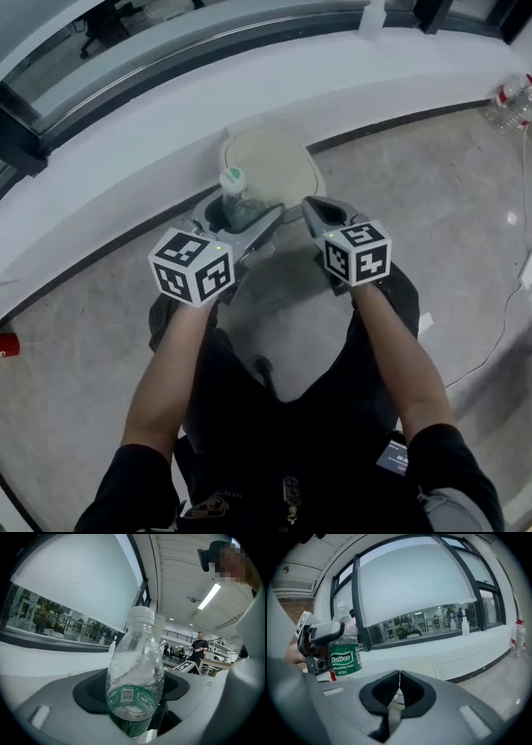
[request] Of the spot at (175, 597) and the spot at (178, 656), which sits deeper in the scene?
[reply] spot at (178, 656)
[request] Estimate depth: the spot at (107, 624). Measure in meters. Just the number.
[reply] 0.9
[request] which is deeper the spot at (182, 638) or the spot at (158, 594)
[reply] spot at (182, 638)
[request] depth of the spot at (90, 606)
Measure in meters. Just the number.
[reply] 0.5
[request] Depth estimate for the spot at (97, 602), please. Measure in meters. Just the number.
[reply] 0.6
